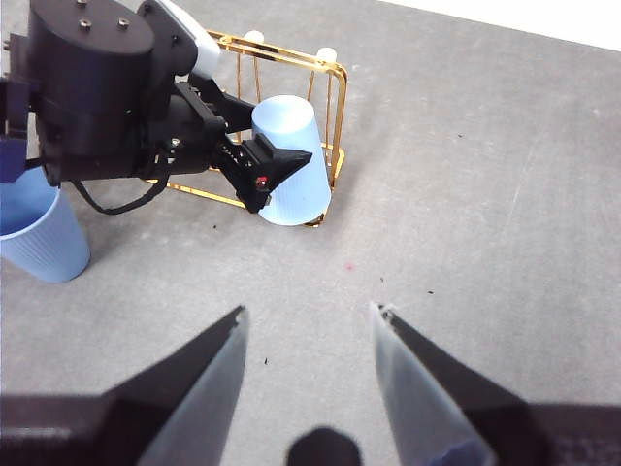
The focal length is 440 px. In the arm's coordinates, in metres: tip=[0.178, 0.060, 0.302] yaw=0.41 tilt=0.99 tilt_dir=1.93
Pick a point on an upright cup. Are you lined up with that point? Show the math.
Upright cup: at (34, 228)
Where the gripper would land if lowered vertically: (289, 456)
Gap right in the picture ≈ -0.215 m
Gap up in the picture ≈ 0.150 m
Picture right, in the arm's axes = (cos(yaw), sin(yaw)) = (cos(0.41), sin(0.41)) = (0.917, 0.399)
Picture up, in the arm's axes = (-sin(yaw), cos(yaw)) = (-0.399, 0.917)
Move = gap right × picture right + gap up × picture up = -0.215 × (0.917, 0.399) + 0.150 × (-0.399, 0.917) = (-0.257, 0.052) m
Goal = tip + move = (0.178, 0.060) + (-0.257, 0.052) = (-0.079, 0.112) m
Length of the move = √((-0.257)² + 0.052²) = 0.262 m
Lined up (within 0.02 m)? 0.262 ≥ 0.02, so no
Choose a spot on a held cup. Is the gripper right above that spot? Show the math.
Held cup: at (299, 194)
Where the gripper would land if lowered vertically: (289, 456)
Gap right in the picture ≈ -0.002 m
Gap up in the picture ≈ 0.214 m
Picture right, in the arm's axes = (cos(yaw), sin(yaw)) = (cos(0.41), sin(0.41)) = (0.917, 0.399)
Picture up, in the arm's axes = (-sin(yaw), cos(yaw)) = (-0.399, 0.917)
Move = gap right × picture right + gap up × picture up = -0.002 × (0.917, 0.399) + 0.214 × (-0.399, 0.917) = (-0.087, 0.195) m
Goal = tip + move = (0.178, 0.060) + (-0.087, 0.195) = (0.091, 0.255) m
Length of the move = √((-0.087)² + 0.195²) = 0.214 m
Lined up (within 0.02 m)? 0.214 ≥ 0.02, so no
